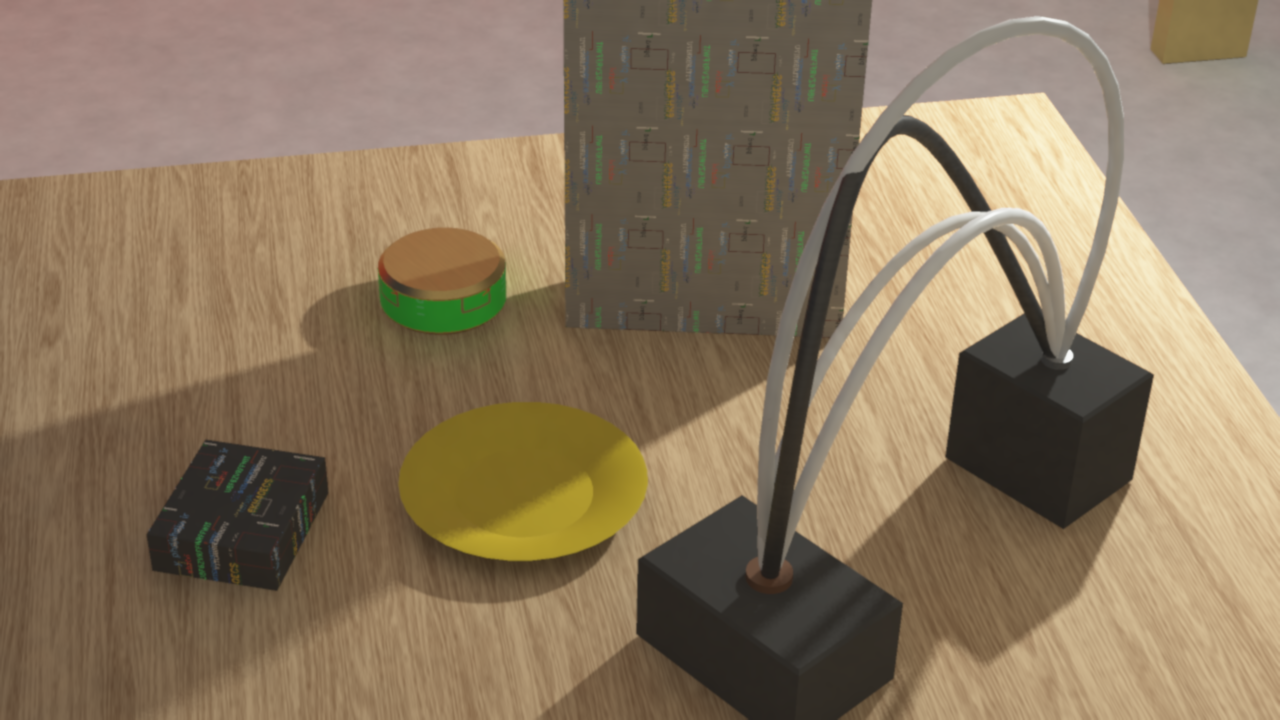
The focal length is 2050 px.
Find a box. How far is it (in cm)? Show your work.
Location: (238, 515)
Opposite edges: (166, 502), (311, 525)
Span in pixels = √((311 - 166)² + (525 - 502)²) = 147 px
True span ≈ 8.3 cm
Depth = focal length × true span / span in pixels = 2050 × 8.3 / 147 = 115.7 cm
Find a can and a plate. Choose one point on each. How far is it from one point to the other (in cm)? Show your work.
Can: pixel (442, 281), depth ≈ 133.8 cm
Plate: pixel (523, 481), depth ≈ 122.3 cm
Difference across the image ≈ 13.8 cm
Depth difference = 133.8 - 122.3 = 11.5 cm
Straight-line distance = √(difference across the image² + depth difference²) = √(13.8² + 11.5²) = 18.0 cm
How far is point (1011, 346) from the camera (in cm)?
120.7
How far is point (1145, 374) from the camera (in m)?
1.187
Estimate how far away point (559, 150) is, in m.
1.546
